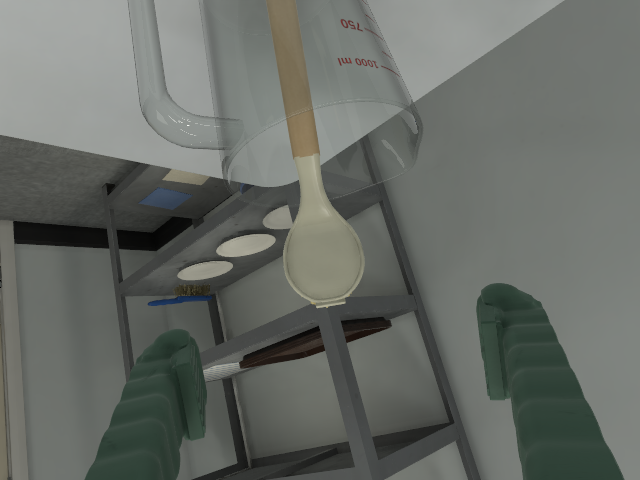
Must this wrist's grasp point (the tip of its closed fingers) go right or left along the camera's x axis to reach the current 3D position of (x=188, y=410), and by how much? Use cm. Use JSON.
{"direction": "left", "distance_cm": 6.2}

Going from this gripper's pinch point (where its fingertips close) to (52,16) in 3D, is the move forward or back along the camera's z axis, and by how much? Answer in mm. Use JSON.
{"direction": "forward", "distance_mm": 84}

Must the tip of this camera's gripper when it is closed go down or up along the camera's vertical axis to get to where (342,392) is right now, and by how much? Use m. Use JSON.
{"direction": "down", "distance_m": 0.293}

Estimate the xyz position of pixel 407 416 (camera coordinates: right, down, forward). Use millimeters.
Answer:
(269, 543, 1474)

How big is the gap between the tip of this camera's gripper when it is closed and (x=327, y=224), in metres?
0.115

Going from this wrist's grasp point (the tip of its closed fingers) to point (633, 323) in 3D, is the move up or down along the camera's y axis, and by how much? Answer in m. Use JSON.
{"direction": "down", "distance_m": 0.141}

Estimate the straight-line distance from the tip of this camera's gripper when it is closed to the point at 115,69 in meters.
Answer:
0.285

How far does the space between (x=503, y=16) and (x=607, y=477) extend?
0.429 m

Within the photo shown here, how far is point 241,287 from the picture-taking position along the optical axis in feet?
6.689

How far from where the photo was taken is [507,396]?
186mm

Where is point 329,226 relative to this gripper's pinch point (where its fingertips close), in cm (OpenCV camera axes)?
(-0.2, -6.0, 9.7)

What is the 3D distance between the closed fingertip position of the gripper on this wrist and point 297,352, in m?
1.417

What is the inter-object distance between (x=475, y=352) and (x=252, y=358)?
2.078 feet

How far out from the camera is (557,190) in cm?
123.1

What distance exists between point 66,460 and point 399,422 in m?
1.310

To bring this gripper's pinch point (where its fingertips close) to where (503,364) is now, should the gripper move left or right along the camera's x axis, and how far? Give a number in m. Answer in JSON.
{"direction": "right", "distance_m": 0.062}

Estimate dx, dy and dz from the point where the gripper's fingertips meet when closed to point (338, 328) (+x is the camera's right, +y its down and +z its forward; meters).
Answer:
(0.035, 0.157, 0.901)

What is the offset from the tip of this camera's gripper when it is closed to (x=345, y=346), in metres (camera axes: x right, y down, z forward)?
(0.051, 0.198, 0.893)

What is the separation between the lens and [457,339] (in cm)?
138.4

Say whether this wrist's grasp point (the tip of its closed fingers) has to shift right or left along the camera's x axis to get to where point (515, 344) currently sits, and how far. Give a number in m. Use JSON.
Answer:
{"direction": "right", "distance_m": 0.059}
